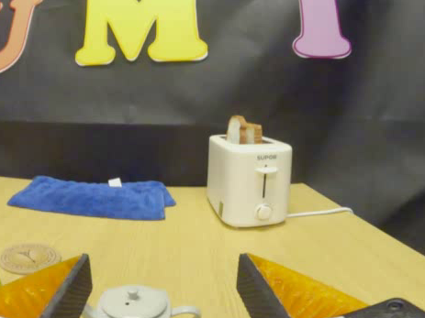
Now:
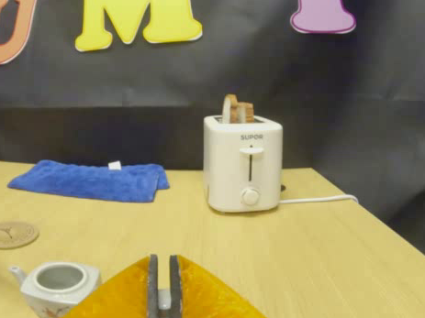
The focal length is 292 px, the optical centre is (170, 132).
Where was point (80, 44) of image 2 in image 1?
[81, 58]
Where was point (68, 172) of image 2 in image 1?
[70, 190]
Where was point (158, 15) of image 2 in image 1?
[163, 33]
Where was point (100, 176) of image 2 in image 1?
[105, 194]
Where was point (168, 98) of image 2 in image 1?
[171, 116]
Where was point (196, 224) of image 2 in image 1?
[213, 240]
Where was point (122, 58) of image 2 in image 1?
[124, 74]
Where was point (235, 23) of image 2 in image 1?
[239, 45]
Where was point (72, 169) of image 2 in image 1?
[72, 186]
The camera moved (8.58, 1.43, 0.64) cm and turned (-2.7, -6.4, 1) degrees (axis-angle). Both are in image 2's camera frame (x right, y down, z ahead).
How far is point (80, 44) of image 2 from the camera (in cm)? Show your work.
Same point in image 1: (81, 58)
Lens distortion: too large to triangulate
Depth by eye ~ 74.7 cm
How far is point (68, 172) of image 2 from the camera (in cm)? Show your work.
Same point in image 1: (70, 190)
Lens distortion: too large to triangulate
Depth by eye ~ 65.0 cm
